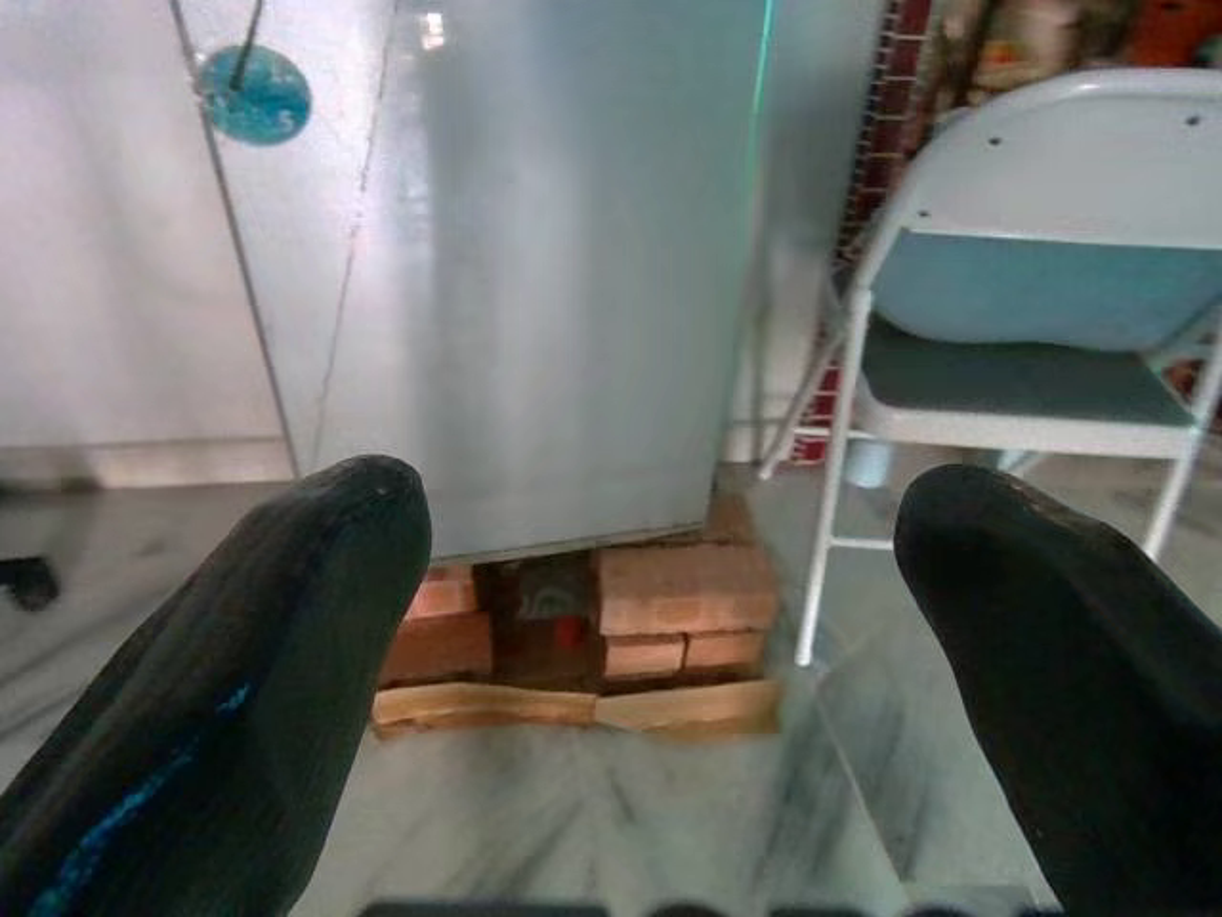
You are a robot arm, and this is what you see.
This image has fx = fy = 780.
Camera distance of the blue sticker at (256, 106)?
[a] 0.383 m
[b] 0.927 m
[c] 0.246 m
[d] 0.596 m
d

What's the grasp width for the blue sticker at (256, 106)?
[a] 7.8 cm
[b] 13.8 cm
a

